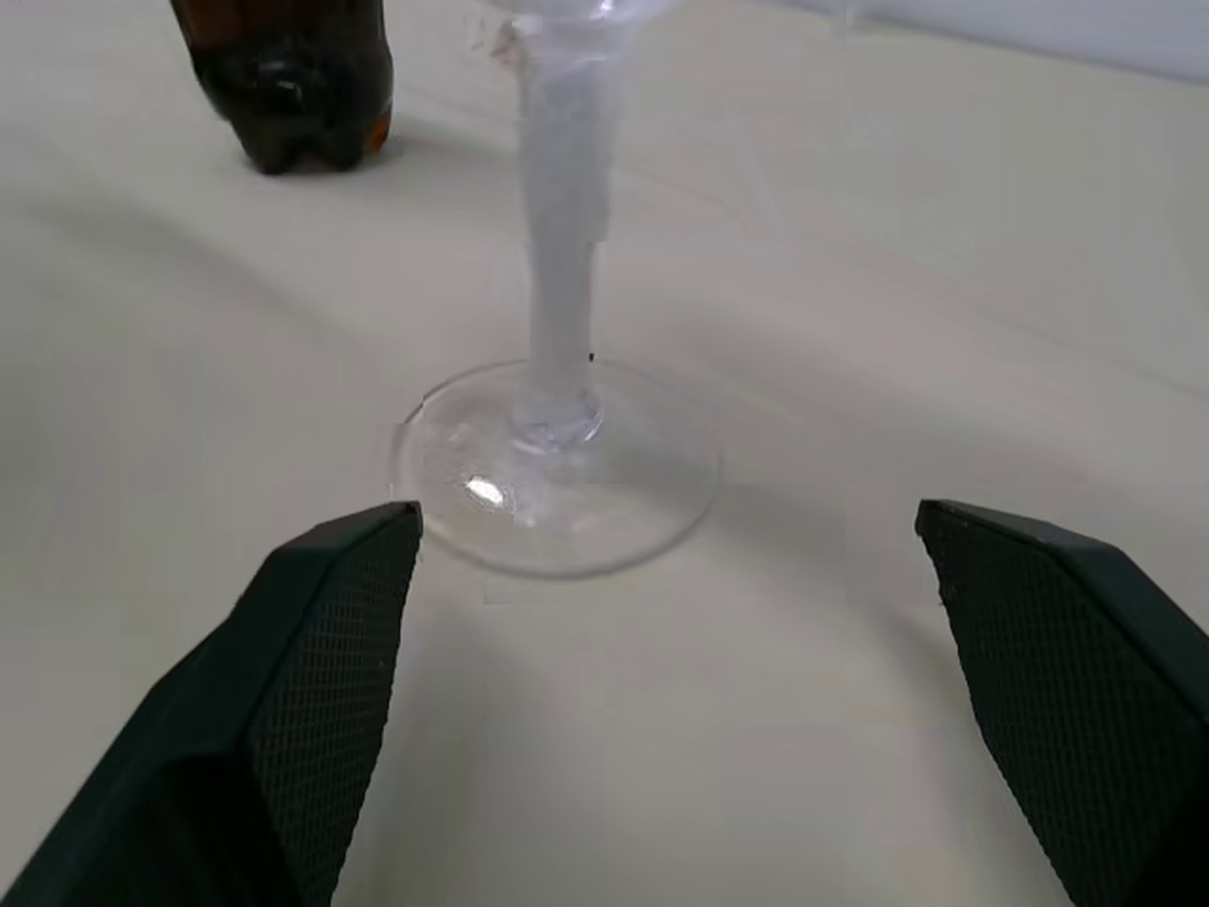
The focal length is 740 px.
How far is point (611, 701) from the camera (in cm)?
11.8
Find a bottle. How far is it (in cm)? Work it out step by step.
Location: (295, 70)
Edge pixels: (203, 86), (391, 86)
Apparent size = 391 - 203 = 188 px
Actual size ≈ 6.3 cm
Distance = focal length · actual size / apparent size = 740 · 6.3 / 188 = 24.8 cm
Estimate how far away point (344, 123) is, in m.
0.262
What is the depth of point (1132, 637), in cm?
6.3
